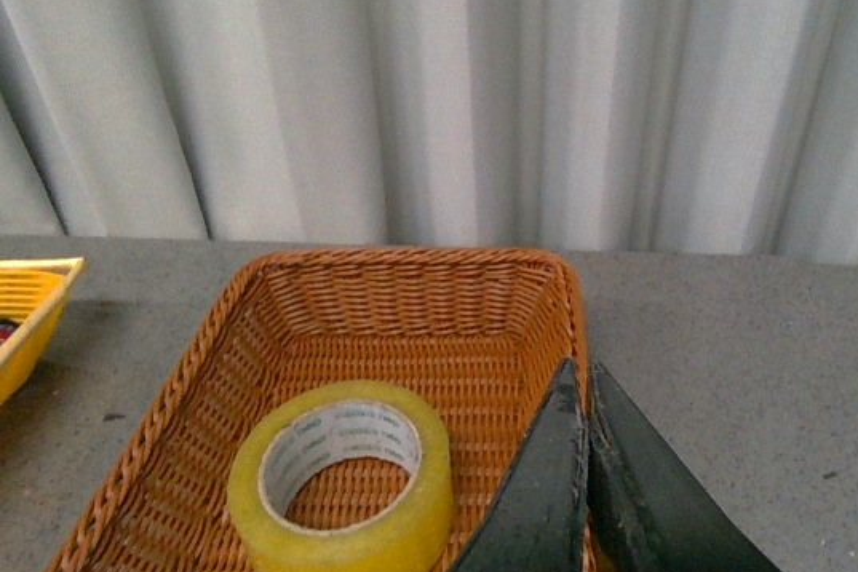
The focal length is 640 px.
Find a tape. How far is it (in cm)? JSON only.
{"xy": [368, 563], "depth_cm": 28.7}
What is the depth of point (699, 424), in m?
0.42
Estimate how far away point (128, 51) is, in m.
0.51
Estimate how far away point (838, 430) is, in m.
0.42
